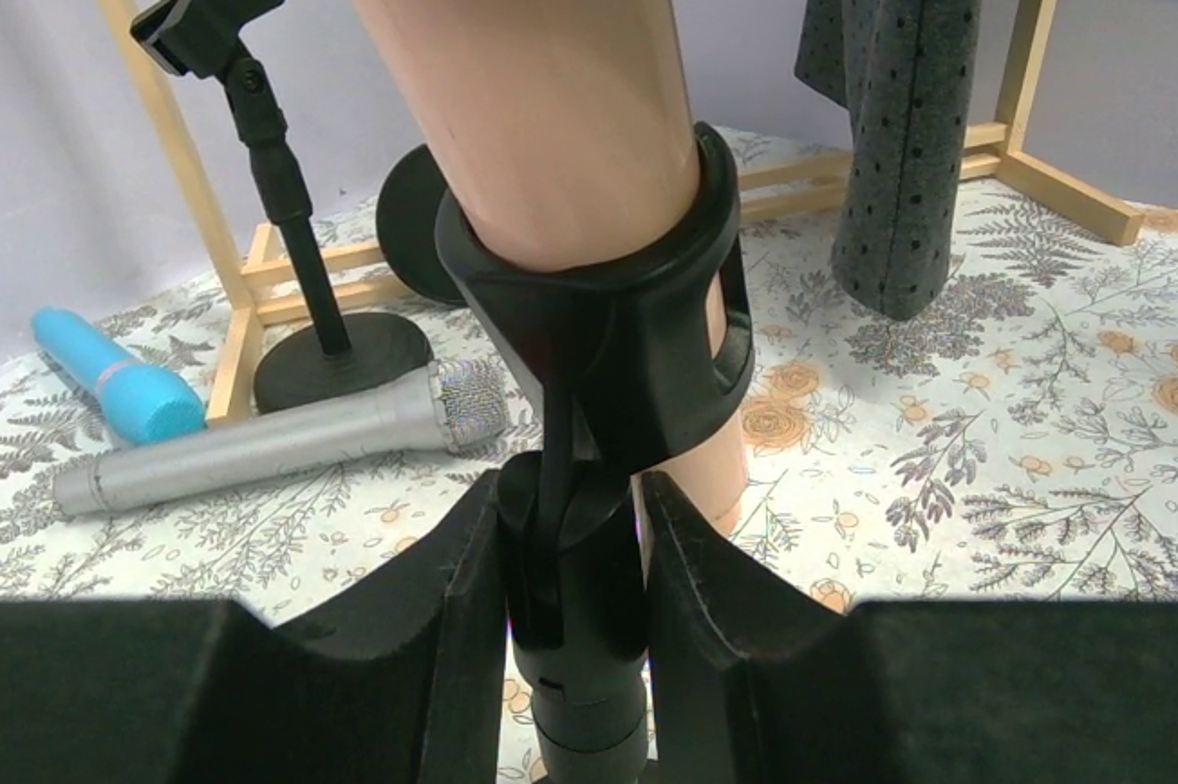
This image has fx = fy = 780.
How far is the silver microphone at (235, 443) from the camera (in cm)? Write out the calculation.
Real size: about 23.2 cm
Opposite edges: (59, 474), (505, 396)
Size in the image = sqrt((505 - 59)^2 + (474 - 396)^2) = 453 px
Distance from the camera = focal length * real size / size in the image = 780 * 23.2 / 453 = 39.9 cm
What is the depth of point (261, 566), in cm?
36.6
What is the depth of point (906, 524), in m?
0.350
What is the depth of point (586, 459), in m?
0.120
